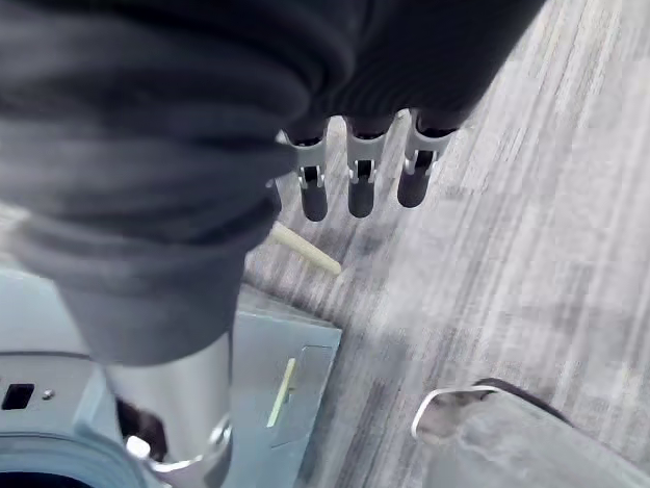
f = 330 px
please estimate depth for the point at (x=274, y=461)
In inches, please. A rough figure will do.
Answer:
Roughly 18 in.
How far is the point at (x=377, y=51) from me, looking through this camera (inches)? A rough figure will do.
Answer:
Roughly 3 in.
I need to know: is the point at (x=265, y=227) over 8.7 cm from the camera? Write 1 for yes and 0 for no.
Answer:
0
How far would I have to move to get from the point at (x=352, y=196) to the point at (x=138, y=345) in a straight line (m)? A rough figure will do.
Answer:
Roughly 0.13 m.
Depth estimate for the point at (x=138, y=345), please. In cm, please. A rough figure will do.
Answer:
Roughly 6 cm.
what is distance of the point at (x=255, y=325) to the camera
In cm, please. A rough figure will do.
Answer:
Roughly 39 cm.
